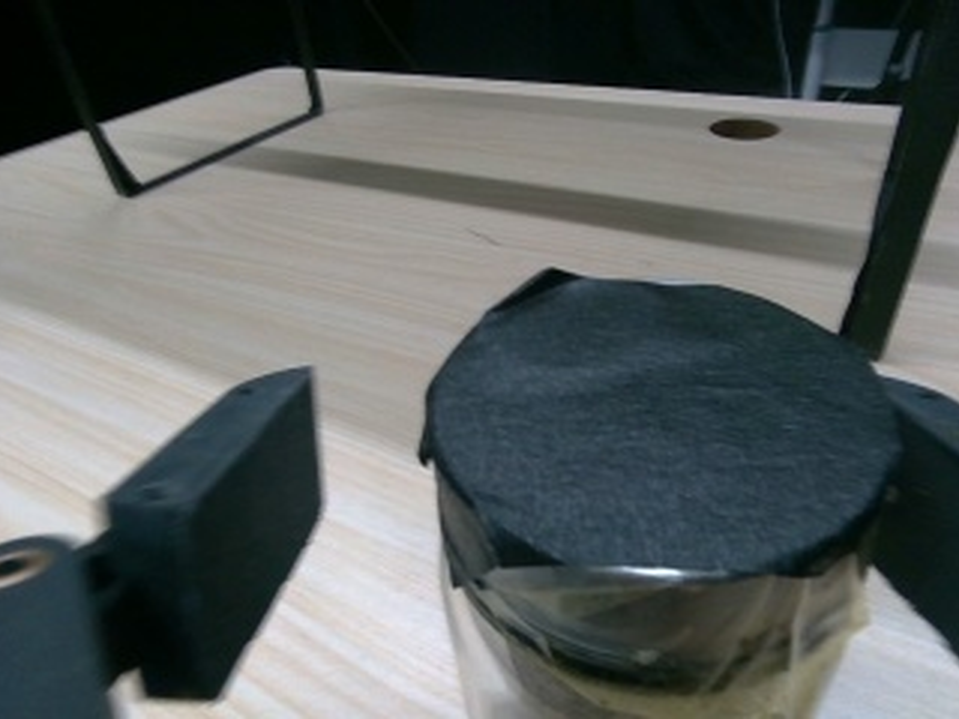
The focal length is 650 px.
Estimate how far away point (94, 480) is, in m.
0.22
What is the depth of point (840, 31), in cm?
175.1
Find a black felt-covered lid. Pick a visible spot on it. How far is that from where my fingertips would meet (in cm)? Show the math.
Where the fingertips would meet: pixel (565, 396), depth ≈ 11.2 cm
Black felt-covered lid: pixel (657, 432), depth ≈ 7.3 cm
Ahead = object depth - fingertip depth = 7.3 - 11.2 = -3.9 cm
Right of the fingertips ≈ 0.7 cm
Down from the fingertips ≈ 0.2 cm
Distance = √(ahead² + right² + down²) = √((-3.9)² + 0.7² + 0.2²) = 4.0 cm
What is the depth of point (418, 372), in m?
0.26
